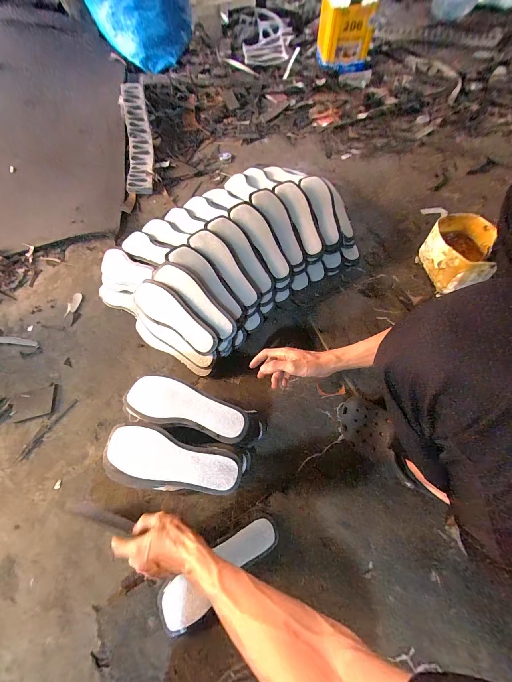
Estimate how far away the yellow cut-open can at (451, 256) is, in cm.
75.9
